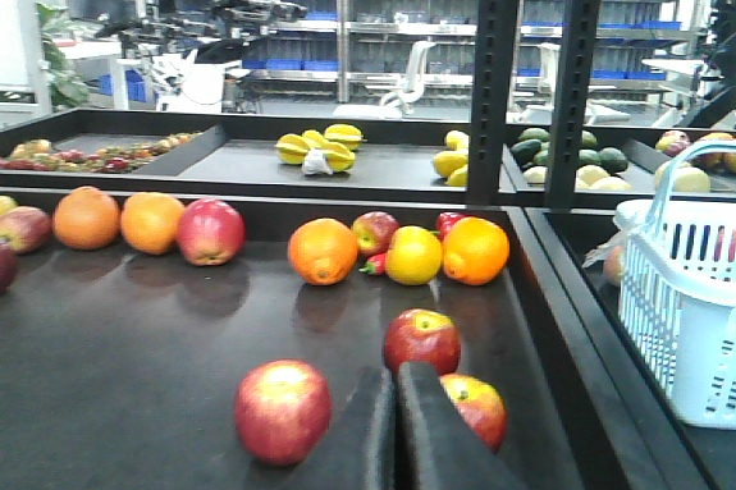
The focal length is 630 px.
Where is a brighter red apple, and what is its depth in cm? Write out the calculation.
Position in the image: (423, 334)
Edges: (384, 340), (460, 342)
Apparent size = sqrt((460 - 384)^2 + (342 - 340)^2) = 76 px
Real size: about 7.2 cm
Depth = focal length * real size / apparent size = 630 * 7.2 / 76 = 59.7 cm
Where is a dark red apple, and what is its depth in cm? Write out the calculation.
Position in the image: (283, 404)
Edges: (283, 360), (283, 465)
Apparent size = 465 - 360 = 105 px
Real size: about 8.3 cm
Depth = focal length * real size / apparent size = 630 * 8.3 / 105 = 49.8 cm
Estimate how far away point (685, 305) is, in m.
0.549
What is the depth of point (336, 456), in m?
0.084
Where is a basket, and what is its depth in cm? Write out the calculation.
Position in the image: (718, 311)
Edges: (716, 141), (716, 427)
Apparent size = 427 - 141 = 286 px
Real size: about 26.2 cm
Depth = focal length * real size / apparent size = 630 * 26.2 / 286 = 57.7 cm
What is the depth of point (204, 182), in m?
1.116
